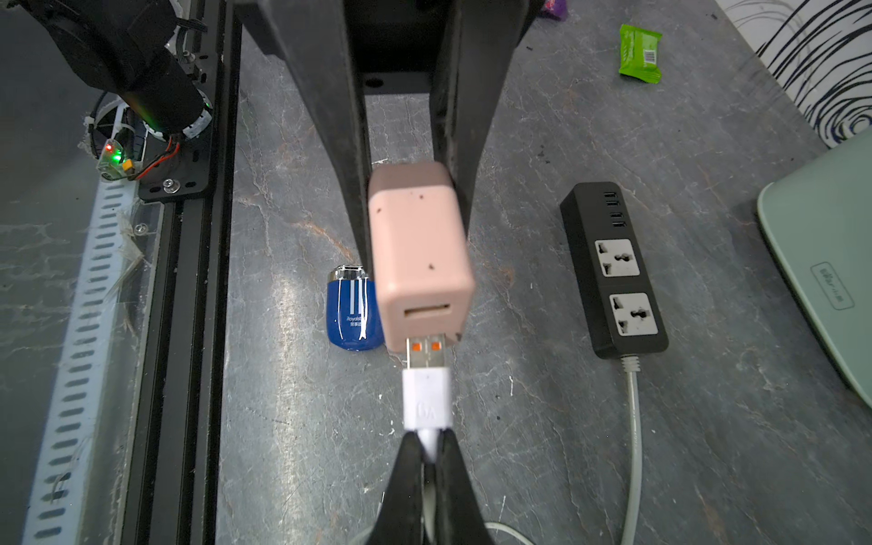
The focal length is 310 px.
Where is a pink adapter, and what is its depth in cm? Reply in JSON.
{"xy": [419, 245], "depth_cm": 7.8}
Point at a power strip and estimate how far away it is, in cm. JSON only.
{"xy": [614, 268], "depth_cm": 27.6}
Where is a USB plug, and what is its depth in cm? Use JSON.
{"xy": [427, 386], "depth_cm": 8.8}
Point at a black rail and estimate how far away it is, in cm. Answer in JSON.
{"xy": [197, 330], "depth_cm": 28.1}
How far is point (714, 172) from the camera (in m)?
0.353
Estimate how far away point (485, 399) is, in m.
0.264
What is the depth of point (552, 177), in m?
0.345
